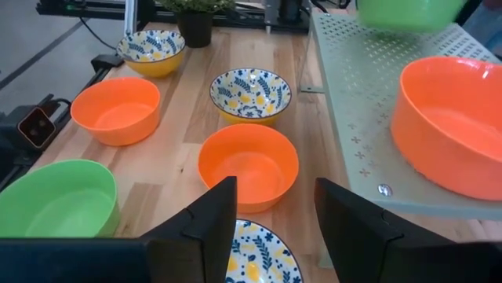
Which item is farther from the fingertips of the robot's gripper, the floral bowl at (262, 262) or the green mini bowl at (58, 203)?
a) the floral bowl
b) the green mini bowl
b
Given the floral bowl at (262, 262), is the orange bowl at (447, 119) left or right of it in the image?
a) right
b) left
a
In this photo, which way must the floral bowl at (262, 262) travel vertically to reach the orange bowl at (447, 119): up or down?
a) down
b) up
b
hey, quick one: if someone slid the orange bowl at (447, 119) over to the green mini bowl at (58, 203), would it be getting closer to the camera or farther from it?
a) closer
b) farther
b
